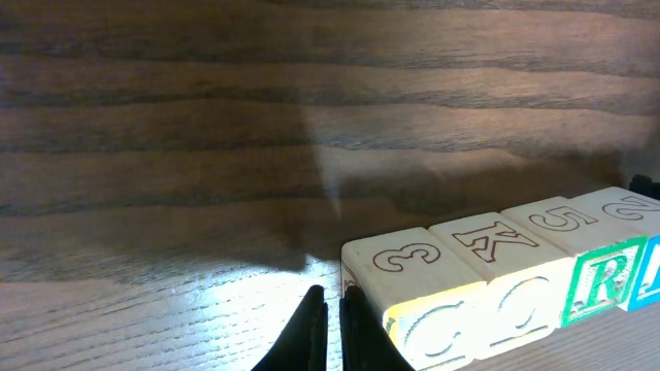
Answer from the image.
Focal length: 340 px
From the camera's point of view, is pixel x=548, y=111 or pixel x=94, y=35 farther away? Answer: pixel x=548, y=111
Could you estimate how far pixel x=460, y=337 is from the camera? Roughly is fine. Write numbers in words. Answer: nine centimetres
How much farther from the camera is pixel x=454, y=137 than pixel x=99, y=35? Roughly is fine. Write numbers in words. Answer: four centimetres
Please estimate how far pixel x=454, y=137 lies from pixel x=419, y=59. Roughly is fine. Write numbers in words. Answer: three centimetres
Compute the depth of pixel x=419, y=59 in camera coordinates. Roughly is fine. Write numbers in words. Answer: nine centimetres
